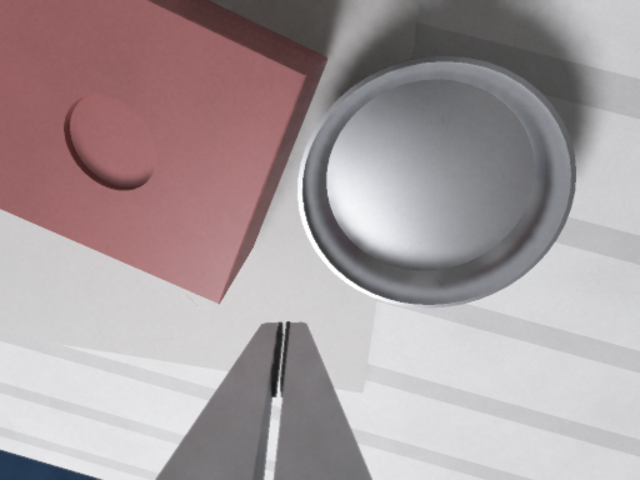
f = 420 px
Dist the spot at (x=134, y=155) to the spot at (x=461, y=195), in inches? 5
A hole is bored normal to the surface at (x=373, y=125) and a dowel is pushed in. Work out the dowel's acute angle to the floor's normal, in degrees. 0
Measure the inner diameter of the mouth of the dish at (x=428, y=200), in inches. 4
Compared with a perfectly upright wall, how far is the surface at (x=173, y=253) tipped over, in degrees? 90
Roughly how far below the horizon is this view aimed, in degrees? 60
